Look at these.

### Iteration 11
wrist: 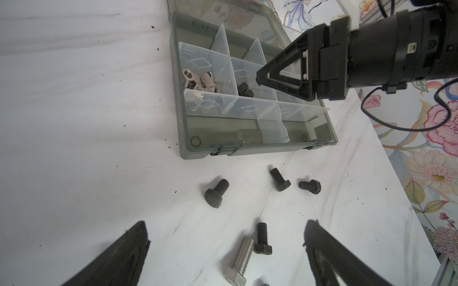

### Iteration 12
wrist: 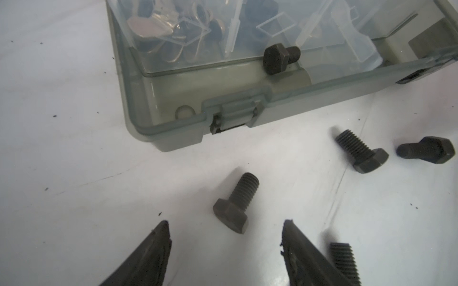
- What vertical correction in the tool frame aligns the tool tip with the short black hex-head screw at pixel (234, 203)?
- On the wrist cam picture, the short black hex-head screw at pixel (234, 203) is away from where the fingers aim, vertically, by 9 millimetres up.
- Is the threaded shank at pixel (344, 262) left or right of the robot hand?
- Horizontally, the threaded shank at pixel (344, 262) is offset from the gripper to the right.
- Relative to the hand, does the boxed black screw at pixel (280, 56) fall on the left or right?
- With the gripper as reference, the boxed black screw at pixel (280, 56) sits to the right.
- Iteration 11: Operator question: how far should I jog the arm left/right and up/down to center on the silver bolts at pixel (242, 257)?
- The horizontal and vertical correction to target the silver bolts at pixel (242, 257) is 19 millimetres right and 116 millimetres down.
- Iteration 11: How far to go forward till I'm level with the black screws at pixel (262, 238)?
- The along-axis distance from the fingertips to the black screws at pixel (262, 238) works out to 71 millimetres.
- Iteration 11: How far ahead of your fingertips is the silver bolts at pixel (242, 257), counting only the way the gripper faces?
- The fingertips would draw even with the silver bolts at pixel (242, 257) after a forward move of 50 millimetres.
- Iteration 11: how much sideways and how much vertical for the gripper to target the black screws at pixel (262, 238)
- To center the black screws at pixel (262, 238) on the tool axis, the gripper moves 49 millimetres right and 118 millimetres down.
